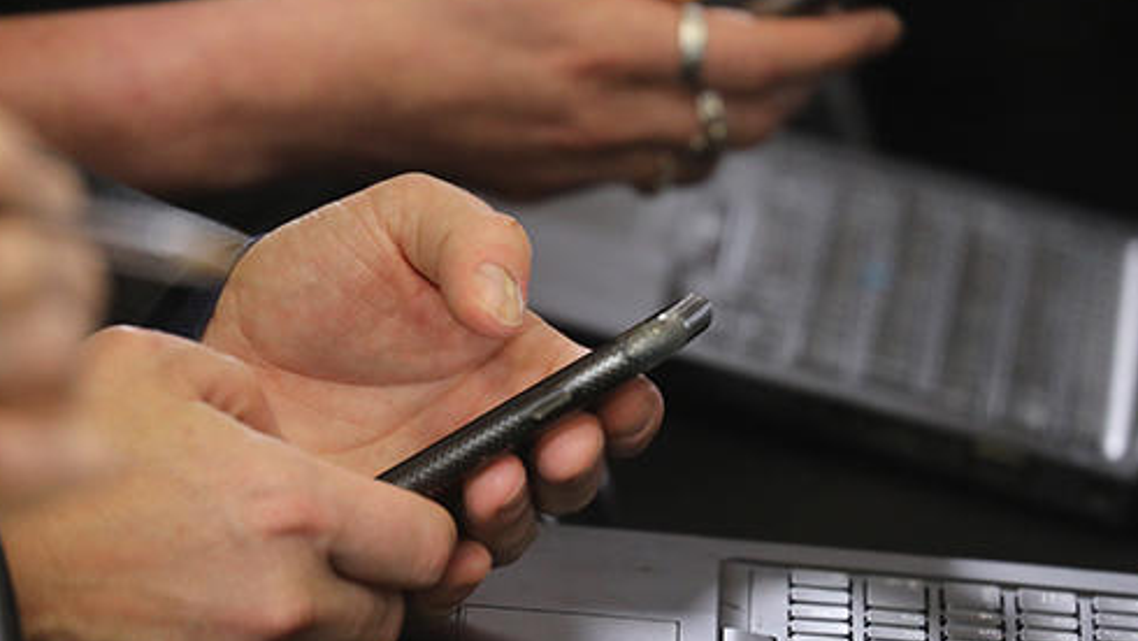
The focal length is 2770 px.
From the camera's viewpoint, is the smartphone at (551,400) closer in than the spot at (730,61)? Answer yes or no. Yes.
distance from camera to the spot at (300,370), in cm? 77.0 cm.
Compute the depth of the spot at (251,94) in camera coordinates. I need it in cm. 91.6 cm.
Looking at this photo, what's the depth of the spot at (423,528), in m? 0.679 m.
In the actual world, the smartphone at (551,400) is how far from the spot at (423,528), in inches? 1.8 in.
